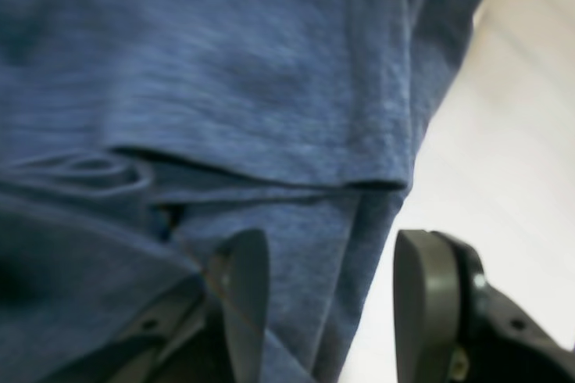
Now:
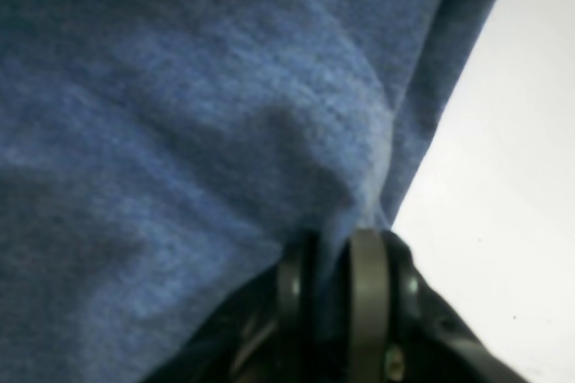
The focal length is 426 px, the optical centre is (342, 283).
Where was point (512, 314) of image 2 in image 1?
out of view
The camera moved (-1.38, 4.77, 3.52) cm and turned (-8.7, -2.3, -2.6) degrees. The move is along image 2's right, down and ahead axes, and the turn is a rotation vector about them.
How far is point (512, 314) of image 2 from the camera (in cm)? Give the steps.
Match in image 1: out of view, so can't triangulate
Estimated depth ≈ 14.6 cm
